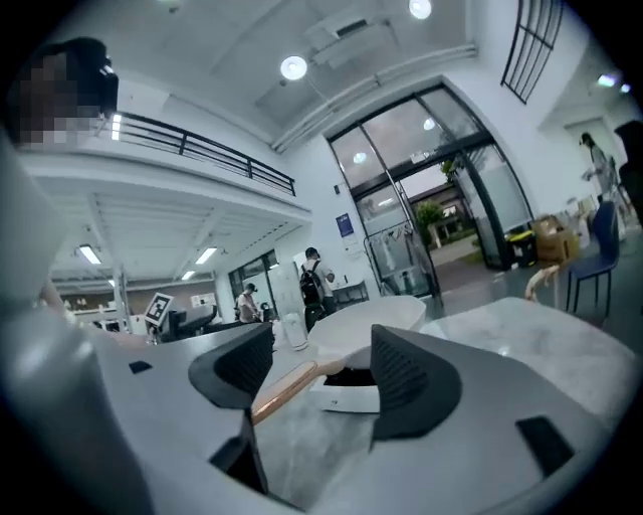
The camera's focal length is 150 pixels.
**Is the distance from the camera to the surface at (x=222, y=301) greater than the distance to the surface at (x=182, y=228)?**
yep

**depth of the surface at (x=397, y=282)
Tell me briefly.**
Depth: 2.61m.

**Depth-wise, the surface at (x=209, y=239) or the surface at (x=213, y=289): which comes first? Tell me briefly.**
The closer one is the surface at (x=209, y=239).

